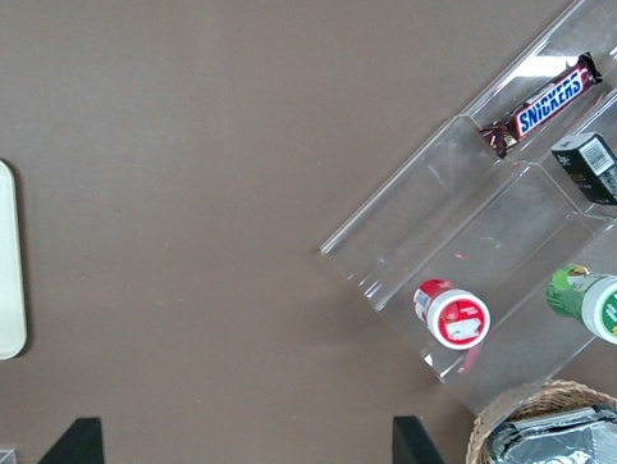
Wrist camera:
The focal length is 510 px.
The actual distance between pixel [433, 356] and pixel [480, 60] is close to 335 millimetres.
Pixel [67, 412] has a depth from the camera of 642 millimetres.
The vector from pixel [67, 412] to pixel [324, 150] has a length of 469 millimetres.
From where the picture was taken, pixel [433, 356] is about 567 millimetres away.
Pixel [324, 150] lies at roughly 596 millimetres from the camera.
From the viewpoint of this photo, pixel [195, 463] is 636 millimetres away.
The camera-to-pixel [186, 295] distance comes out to 611 millimetres.
